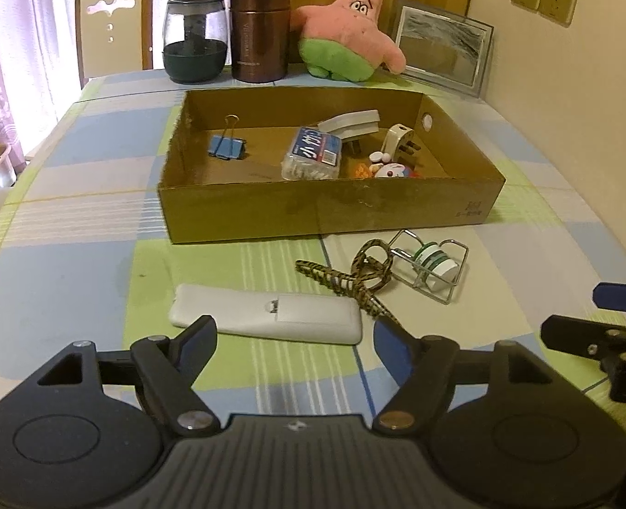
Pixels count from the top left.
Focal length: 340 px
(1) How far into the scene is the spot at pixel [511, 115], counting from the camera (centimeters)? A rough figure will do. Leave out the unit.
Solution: 59
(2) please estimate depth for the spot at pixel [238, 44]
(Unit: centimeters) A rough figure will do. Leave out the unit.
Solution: 53
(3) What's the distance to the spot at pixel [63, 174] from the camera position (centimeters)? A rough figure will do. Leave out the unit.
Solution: 35
